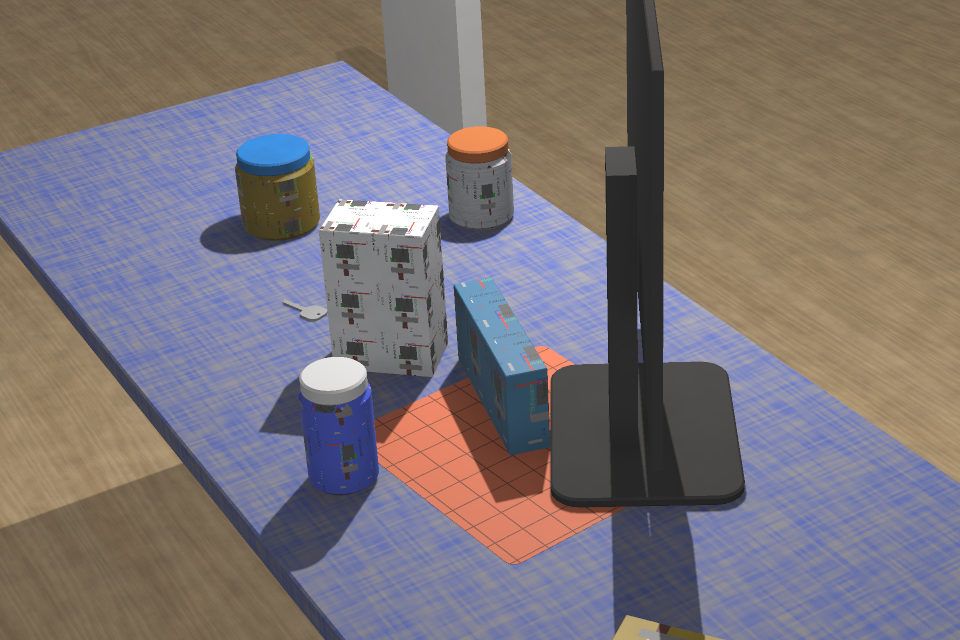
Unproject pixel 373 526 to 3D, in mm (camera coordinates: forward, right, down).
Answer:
(1533, -92, 179)

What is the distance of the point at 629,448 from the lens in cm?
159.6

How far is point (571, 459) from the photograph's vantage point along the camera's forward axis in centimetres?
158.6

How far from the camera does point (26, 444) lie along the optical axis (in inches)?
125.99

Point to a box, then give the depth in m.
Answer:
(502,366), 1.582 m

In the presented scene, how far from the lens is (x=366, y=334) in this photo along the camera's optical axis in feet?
5.657

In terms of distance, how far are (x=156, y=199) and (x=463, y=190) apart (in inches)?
15.31

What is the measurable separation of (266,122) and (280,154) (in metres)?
0.320

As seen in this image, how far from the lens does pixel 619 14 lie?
485.3 cm

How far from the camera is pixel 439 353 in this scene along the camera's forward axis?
5.753 feet

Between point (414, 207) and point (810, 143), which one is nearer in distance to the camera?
point (414, 207)

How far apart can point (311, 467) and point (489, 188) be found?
1.654 ft

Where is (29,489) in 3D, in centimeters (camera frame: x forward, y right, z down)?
(308.0, -78.3, 29.5)

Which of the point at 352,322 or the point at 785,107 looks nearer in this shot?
the point at 352,322

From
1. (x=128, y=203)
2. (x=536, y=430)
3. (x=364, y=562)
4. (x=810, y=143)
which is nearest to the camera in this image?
(x=364, y=562)

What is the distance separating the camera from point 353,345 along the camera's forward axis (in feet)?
5.691

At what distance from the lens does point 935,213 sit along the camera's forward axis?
3.778m

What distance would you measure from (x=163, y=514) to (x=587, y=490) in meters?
1.594
